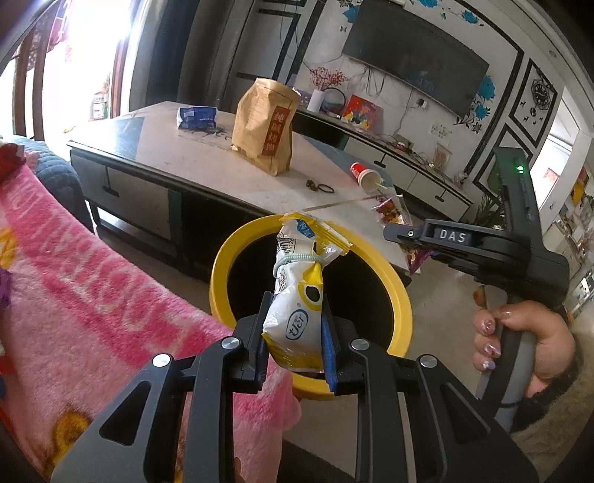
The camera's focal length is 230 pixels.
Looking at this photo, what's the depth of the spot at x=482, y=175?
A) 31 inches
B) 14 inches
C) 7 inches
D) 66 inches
D
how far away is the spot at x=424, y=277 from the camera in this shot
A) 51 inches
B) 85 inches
A
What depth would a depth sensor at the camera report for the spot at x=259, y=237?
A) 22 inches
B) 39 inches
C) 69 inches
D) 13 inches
D
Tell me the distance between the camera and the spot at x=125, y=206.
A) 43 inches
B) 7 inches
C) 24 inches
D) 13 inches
C
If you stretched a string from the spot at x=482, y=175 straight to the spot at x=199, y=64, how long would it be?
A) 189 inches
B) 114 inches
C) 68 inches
B
